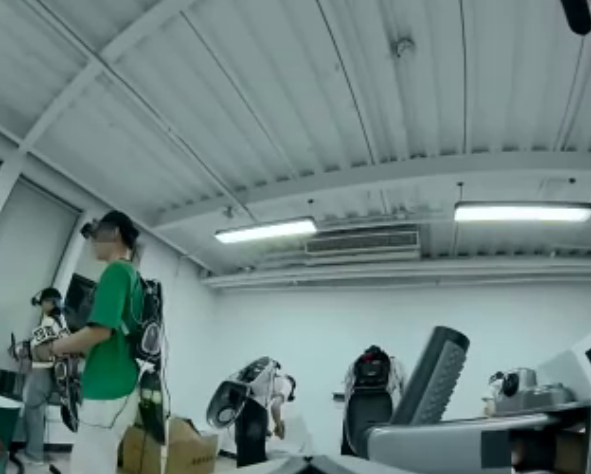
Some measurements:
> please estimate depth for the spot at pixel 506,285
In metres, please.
3.04 m
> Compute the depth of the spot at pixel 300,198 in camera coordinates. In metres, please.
2.73 m
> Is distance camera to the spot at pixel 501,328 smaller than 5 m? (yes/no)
yes
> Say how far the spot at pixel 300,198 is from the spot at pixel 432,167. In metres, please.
1.18 m
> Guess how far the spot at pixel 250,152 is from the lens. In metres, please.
2.61 m
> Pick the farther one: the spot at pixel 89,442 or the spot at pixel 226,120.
the spot at pixel 226,120
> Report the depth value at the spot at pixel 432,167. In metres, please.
2.24 m
